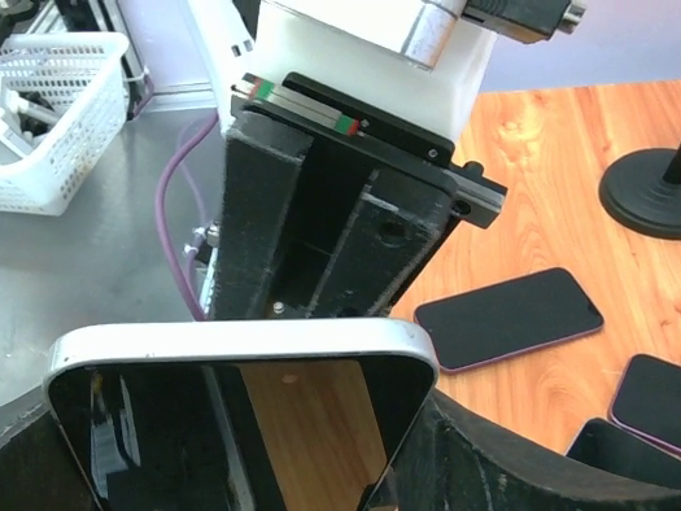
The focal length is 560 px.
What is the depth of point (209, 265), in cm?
57.9
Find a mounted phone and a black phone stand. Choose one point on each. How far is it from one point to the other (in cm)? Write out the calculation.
Mounted phone: pixel (238, 420), depth ≈ 10.2 cm
Black phone stand: pixel (668, 195), depth ≈ 51.2 cm
Gap in the image plane ≈ 39.8 cm
Depth gap = 51.2 − 10.2 = 41.0 cm
Distance = √(gap in the image plane² + depth gap²) = √(39.8² + 41.0²) = 57.1 cm
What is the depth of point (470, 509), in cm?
3.3
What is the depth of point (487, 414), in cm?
43.8
